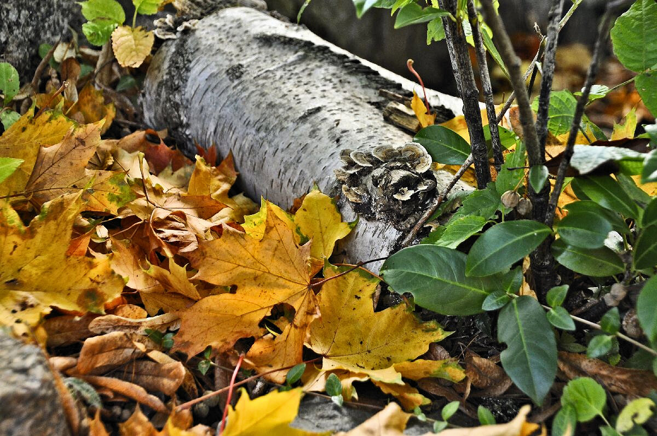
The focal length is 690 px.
Based on the photo, the length of the green shrub leaf at <528, 347> is estimated at 9 cm.
Relative to the camera, the curled dry leaf at <134, 324> sits at a depth of 62 cm.
The green shrub leaf at <528, 347> measures 5 cm across.
A straight line from the yellow maple leaf at <253, 284> to the curled dry leaf at <134, 324> would be 11 cm long.
Taking its longest dimension, the curled dry leaf at <134, 324> measures about 8 cm.
As for the green shrub leaf at <528, 347> and the yellow maple leaf at <253, 284>, the farther away is the yellow maple leaf.
